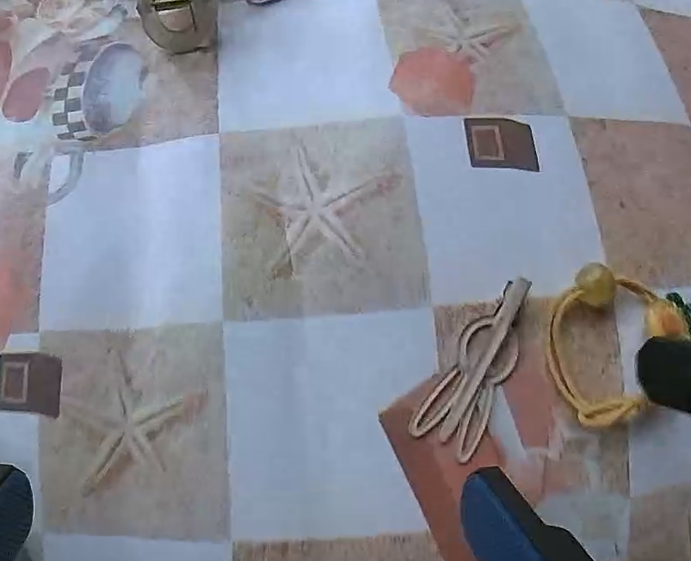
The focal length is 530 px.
the spot at pixel (426, 171) depth (from camera):
172 millimetres
the spot at pixel (83, 538) depth:
136 millimetres
the spot at pixel (463, 268) depth value:
164 millimetres
